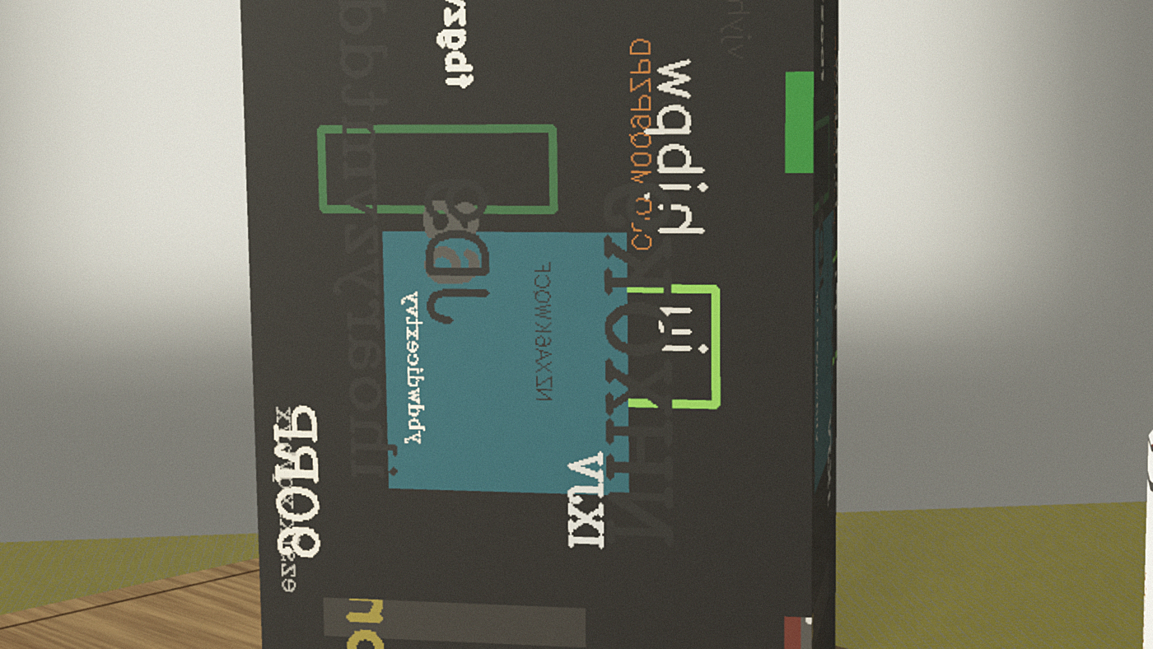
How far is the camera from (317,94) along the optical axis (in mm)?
377

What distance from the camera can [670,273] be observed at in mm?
369

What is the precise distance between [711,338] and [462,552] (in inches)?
2.43

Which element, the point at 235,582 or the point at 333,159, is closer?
the point at 333,159

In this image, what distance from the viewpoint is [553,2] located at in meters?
0.366

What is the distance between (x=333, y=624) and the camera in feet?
1.281

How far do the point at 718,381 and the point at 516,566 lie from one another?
0.051 metres

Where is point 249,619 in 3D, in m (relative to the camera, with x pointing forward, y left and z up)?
(0.502, 0.079, -0.071)

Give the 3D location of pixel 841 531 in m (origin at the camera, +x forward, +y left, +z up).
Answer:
(4.956, -0.631, -0.494)

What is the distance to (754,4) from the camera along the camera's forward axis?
35.9cm

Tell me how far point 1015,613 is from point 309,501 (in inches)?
157.72

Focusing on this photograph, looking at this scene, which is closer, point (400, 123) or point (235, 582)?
point (400, 123)

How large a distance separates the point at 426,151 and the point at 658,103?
4.3cm

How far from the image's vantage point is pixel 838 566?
15.210 feet

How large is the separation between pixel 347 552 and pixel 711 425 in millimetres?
73

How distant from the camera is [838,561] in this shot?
4.679 m

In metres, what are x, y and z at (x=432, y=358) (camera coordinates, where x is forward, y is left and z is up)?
(0.379, 0.026, -0.006)

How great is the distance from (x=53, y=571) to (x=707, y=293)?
14.763 ft

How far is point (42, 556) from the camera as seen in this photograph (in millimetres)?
4812

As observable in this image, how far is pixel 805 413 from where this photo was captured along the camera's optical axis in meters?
0.368
